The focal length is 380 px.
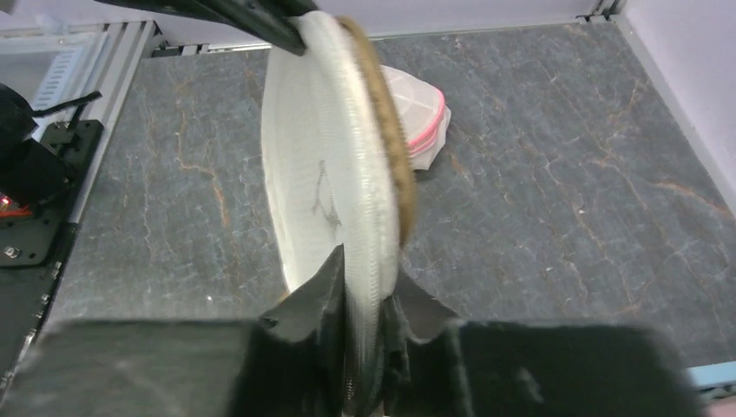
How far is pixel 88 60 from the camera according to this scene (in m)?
0.552

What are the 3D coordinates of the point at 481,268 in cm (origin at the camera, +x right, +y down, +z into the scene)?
(11.4, 5.8, 37.1)

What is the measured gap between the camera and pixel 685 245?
37.3 cm

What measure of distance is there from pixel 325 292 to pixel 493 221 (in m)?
0.335

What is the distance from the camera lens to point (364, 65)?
9.2cm

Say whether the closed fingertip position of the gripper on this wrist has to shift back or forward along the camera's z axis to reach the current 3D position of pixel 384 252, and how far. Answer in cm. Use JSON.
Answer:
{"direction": "back", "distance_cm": 6.4}

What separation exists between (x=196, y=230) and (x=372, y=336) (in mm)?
366

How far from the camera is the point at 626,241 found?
1.242ft

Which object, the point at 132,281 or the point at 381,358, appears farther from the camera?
the point at 132,281

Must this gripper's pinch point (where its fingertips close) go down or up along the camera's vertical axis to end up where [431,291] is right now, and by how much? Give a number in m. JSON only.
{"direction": "down", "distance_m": 0.062}

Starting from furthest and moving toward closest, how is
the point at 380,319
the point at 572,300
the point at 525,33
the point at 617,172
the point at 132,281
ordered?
the point at 525,33 → the point at 617,172 → the point at 132,281 → the point at 572,300 → the point at 380,319

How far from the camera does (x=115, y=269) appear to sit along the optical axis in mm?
389

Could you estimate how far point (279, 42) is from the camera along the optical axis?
121 millimetres

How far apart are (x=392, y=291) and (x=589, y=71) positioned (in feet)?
1.766

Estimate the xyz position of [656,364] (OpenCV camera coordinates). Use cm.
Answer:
(2.5, 1.3, 3.2)

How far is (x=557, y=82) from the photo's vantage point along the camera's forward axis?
1.608 feet

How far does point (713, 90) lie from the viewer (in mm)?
437

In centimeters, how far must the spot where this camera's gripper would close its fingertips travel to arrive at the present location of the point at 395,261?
6.2

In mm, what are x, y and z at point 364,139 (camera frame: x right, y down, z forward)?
(0, -16, 85)

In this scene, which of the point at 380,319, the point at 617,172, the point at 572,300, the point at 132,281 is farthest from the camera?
the point at 617,172

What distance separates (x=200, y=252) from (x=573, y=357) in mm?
412

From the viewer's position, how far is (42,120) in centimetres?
49.5

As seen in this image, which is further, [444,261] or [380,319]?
[444,261]

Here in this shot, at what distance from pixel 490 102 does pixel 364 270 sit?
1.463ft

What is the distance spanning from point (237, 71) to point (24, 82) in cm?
30.8

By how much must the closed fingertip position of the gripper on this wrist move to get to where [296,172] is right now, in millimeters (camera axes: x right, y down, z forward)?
(-33, -35, 37)

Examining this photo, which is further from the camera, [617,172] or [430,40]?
[430,40]
